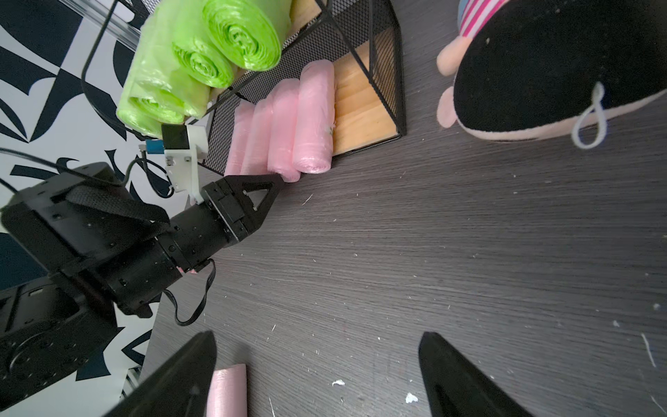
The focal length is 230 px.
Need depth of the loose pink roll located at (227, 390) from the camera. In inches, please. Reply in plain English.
The distance from the camera to the loose pink roll located at (227, 390) is 11.7 in.
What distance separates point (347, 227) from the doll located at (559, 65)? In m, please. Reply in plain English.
The vector from point (347, 227) to the doll located at (559, 65) has a length of 0.212 m.
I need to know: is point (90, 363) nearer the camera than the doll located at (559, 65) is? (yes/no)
No.
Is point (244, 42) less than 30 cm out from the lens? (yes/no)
Yes.
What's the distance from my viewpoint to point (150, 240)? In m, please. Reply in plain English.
Point (150, 240) is at a depth of 0.219 m.
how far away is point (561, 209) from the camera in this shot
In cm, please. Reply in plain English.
The camera is separated from point (561, 209) by 17.5 cm.
